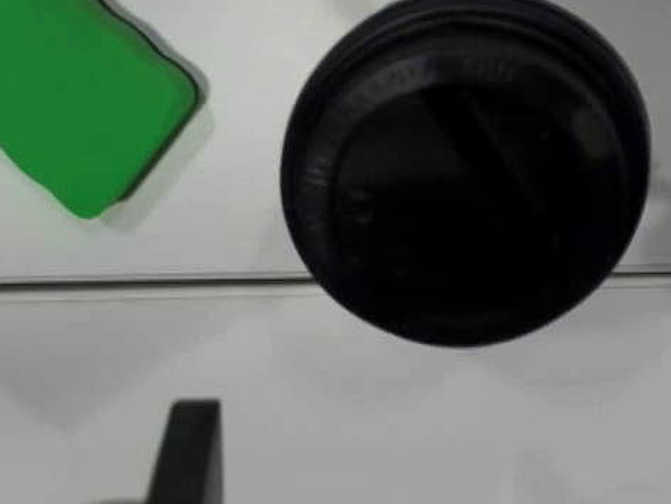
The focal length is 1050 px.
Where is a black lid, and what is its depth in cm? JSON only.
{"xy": [470, 130], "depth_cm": 20.2}
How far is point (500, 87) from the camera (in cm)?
19.8
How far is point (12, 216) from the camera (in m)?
0.359
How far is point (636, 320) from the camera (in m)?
0.335
